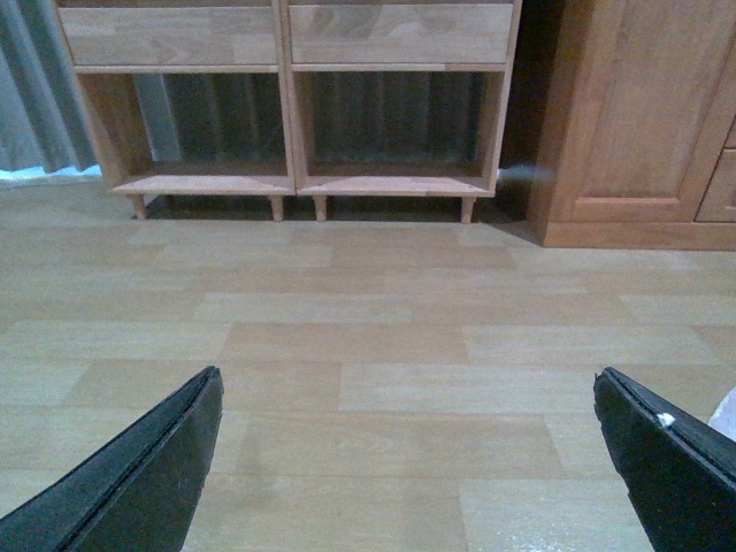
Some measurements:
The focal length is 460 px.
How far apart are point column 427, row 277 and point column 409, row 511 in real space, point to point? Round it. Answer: approx 60 cm
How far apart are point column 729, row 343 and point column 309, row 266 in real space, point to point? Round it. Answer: approx 94 cm
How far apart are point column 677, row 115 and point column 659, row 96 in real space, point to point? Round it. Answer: approx 7 cm
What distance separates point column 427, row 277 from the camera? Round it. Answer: Roughly 113 cm.
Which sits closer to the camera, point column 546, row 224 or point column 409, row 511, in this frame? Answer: point column 409, row 511
